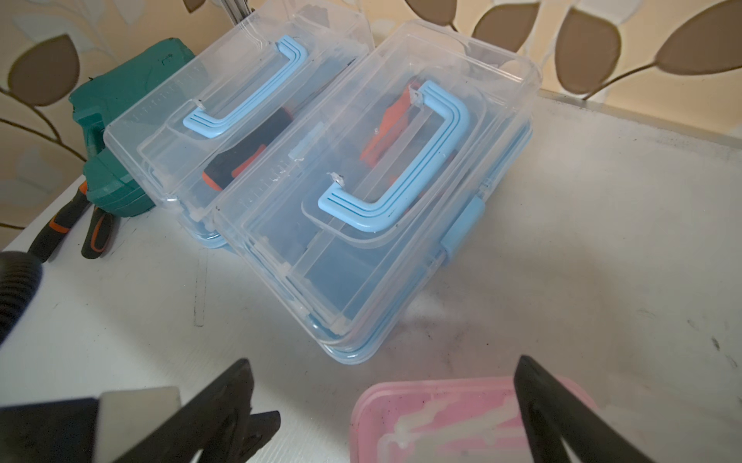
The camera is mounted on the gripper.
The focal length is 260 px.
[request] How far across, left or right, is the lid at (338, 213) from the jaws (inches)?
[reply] Around 1.0 in to the left.
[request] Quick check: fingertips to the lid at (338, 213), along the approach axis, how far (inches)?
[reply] Roughly 3.9 in ahead of the tips.
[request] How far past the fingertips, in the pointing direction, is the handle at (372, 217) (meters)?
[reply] 0.093 m more.
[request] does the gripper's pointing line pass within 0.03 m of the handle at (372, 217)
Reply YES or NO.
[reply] YES.
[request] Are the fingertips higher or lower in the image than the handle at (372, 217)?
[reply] The fingertips are lower in the image.
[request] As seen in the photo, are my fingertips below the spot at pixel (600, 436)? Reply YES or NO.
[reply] NO.
